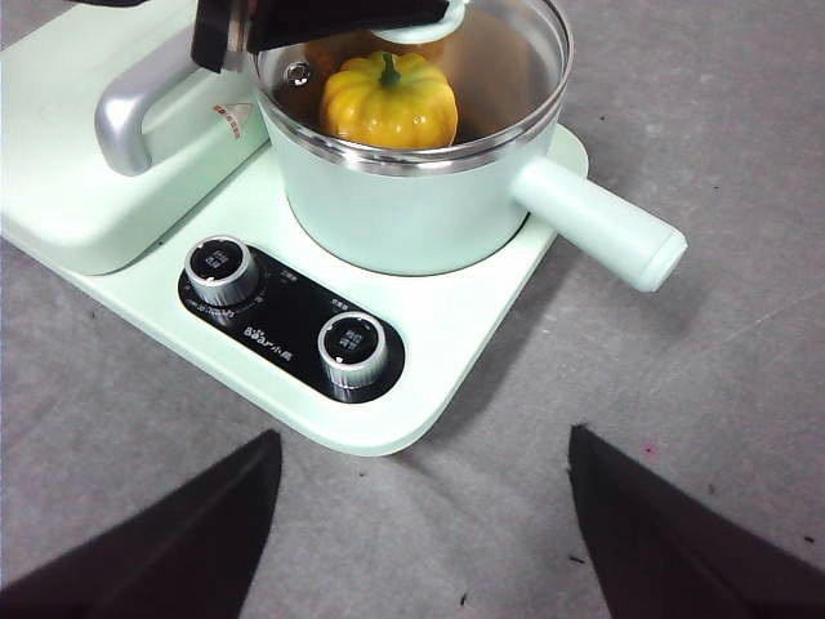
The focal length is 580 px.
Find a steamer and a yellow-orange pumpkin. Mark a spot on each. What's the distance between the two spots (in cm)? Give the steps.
Steamer: at (426, 194), depth ≈ 26.6 cm
Yellow-orange pumpkin: at (388, 106), depth ≈ 32.2 cm
Difference in the image plane ≈ 6.3 cm
Depth difference = 32.2 − 26.6 = 5.6 cm
Distance = √(difference in the image plane² + depth difference²) = √(6.3² + 5.6²) = 8.4 cm
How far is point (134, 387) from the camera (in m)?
0.345
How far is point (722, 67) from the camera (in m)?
0.509
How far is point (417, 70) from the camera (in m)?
0.336
